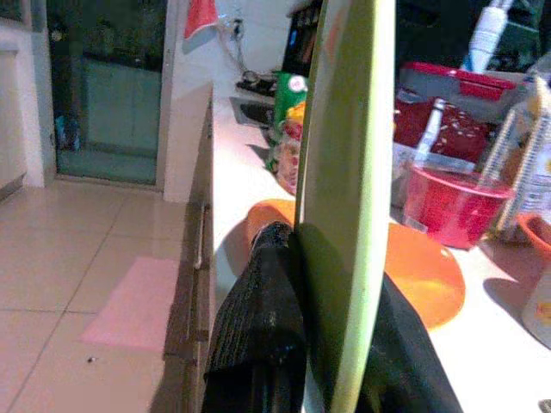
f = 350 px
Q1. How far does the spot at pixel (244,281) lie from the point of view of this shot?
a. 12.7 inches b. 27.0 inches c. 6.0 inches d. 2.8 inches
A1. d. 2.8 inches

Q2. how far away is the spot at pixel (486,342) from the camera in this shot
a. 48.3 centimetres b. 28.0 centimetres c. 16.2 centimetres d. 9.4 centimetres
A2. b. 28.0 centimetres

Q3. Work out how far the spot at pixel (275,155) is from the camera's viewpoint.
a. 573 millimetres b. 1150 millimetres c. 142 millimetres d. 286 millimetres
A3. a. 573 millimetres

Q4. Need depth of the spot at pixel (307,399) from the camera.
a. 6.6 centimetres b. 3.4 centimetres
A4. a. 6.6 centimetres

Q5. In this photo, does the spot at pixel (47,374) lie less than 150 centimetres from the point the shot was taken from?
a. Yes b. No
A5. a. Yes

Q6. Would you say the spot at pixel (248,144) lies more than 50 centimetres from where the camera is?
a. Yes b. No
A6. a. Yes

